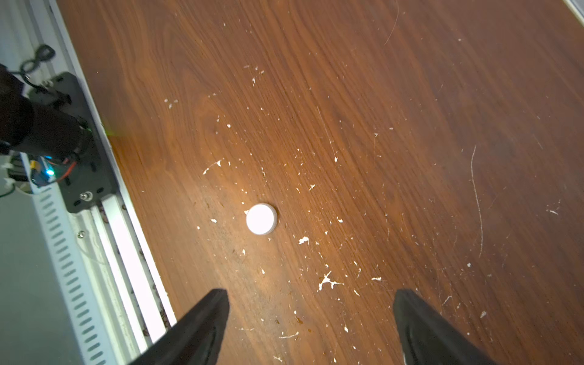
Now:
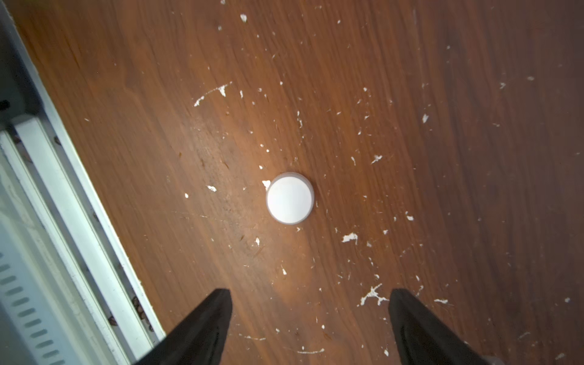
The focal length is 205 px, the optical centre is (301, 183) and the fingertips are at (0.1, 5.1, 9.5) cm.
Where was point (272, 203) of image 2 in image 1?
[249, 222]
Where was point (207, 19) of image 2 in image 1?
[210, 129]
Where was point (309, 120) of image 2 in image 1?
[269, 171]
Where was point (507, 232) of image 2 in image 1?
[408, 221]
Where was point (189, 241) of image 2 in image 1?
[200, 258]
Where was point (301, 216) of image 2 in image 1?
[268, 228]
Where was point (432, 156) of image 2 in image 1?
[345, 180]
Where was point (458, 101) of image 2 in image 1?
[353, 147]
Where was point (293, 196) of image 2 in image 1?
[262, 216]
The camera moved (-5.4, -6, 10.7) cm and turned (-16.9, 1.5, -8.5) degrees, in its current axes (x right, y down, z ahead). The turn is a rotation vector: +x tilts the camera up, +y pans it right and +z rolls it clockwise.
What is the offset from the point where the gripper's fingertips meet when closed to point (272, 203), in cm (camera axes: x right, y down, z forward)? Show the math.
Match in image 1: (249, 222)
Lens distortion: small
Without the rotation = (249, 222) rotated by (16.9, -1.5, 8.5) degrees = (243, 153)
Disparity in y = 153 - 203 = -50 px
Pixels from centre = 153 - 183 = -30 px
Depth = (focal length × move down - pixels from centre × move ahead) / disparity = (205 × (-6) - (-30) × 10.7) / (-50) = (-1230 - (-321)) / (-50) = -909 / (-50) = 18.2 cm
Right of the camera ≈ -2.6 cm
Down from the camera ≈ 1.6 cm
From the fingertips = (right, down, depth) - fingertips = (-2.6, 1.6, 18.2) - (0.1, 5.1, 9.5) = (-2.7, -3.5, 8.7) cm
Would closing now pinch that exact spot? no
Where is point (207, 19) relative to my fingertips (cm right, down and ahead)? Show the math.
Match in image 1: (210, 129)
Lens distortion: small, but non-square pixels can throw off triangulation
Depth by eye ≈ 16.5 cm
Right of the camera ≈ -7.6 cm
Down from the camera ≈ -12.3 cm
From the fingertips = (right, down, depth) - fingertips = (-7.6, -12.3, 16.5) - (0.1, 5.1, 9.5) = (-7.7, -17.4, 7.0) cm
Would closing now pinch that exact spot? no
